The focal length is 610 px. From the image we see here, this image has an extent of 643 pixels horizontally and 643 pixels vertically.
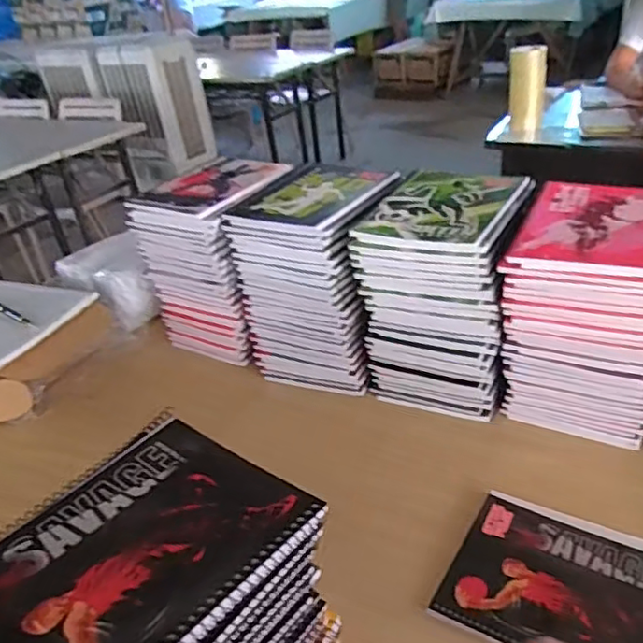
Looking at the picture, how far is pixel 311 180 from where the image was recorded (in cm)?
86.5

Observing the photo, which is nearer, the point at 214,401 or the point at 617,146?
the point at 214,401

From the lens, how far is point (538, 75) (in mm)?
2270

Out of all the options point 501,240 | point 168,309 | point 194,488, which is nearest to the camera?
point 194,488

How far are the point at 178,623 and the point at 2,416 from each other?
0.669m

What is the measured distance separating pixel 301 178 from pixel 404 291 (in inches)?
10.59

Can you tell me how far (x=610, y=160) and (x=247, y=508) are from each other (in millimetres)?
2124

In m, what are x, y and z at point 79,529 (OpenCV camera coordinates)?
(-0.145, 0.126, 0.367)

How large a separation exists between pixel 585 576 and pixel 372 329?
0.367 m

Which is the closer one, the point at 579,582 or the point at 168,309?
the point at 579,582

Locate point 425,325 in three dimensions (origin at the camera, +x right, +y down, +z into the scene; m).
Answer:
(0.125, 0.006, 0.727)

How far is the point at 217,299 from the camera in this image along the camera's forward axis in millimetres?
877

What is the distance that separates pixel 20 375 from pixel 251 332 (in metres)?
0.325

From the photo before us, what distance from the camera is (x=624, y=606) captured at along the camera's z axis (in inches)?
19.48

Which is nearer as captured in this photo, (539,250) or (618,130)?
(539,250)

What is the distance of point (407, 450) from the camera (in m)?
0.707

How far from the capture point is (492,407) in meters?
0.737

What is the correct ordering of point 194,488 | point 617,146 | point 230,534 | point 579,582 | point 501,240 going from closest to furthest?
point 230,534 < point 194,488 < point 579,582 < point 501,240 < point 617,146

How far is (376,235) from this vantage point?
27.19 inches

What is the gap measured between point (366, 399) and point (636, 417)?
0.326m

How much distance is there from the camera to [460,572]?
1.784ft

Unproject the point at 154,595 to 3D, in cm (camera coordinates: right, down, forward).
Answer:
(-8.7, 14.4, 31.5)

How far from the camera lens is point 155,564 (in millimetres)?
335
